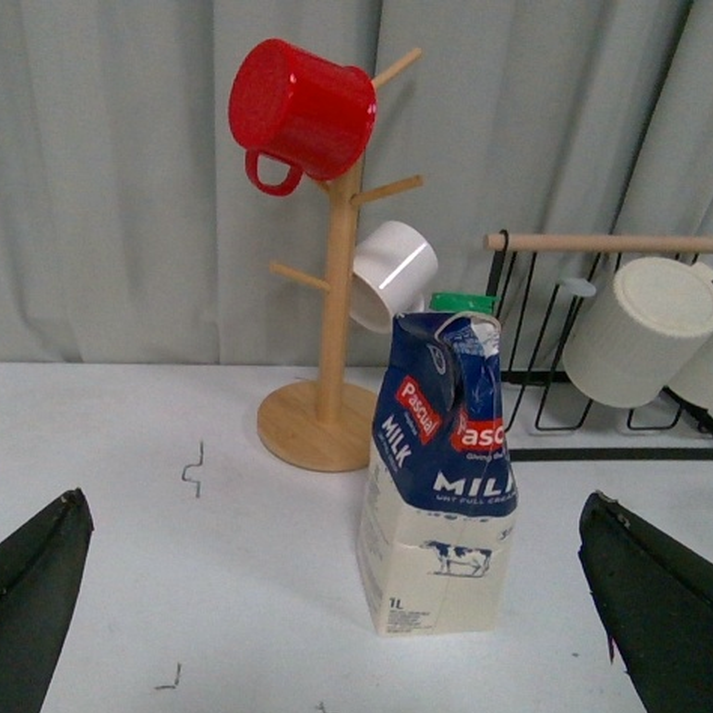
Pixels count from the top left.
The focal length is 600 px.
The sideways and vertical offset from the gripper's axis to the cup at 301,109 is 1.0 centimeters right and 2.8 centimeters up.
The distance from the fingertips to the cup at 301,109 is 29.6 centimeters.
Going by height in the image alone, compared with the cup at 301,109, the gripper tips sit lower.
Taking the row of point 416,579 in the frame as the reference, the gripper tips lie above it.
